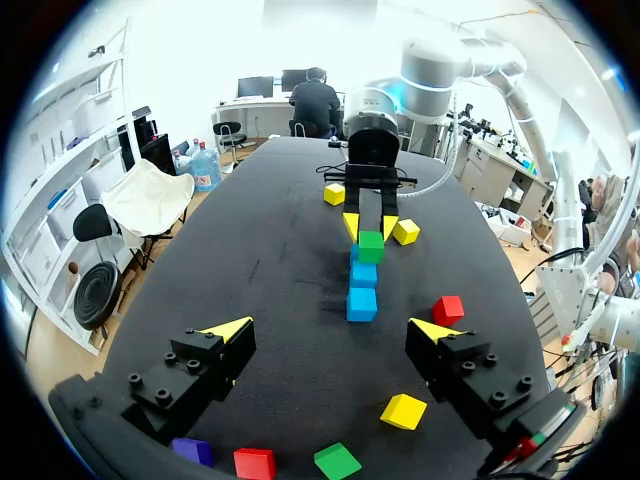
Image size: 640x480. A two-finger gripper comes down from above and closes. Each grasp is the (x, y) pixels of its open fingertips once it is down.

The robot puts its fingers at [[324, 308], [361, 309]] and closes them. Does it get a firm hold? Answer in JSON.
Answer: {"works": false, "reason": "finger_hits_object"}

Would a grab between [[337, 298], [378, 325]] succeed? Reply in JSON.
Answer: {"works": true}

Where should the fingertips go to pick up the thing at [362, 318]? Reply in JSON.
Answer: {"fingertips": [[338, 307], [379, 308]]}

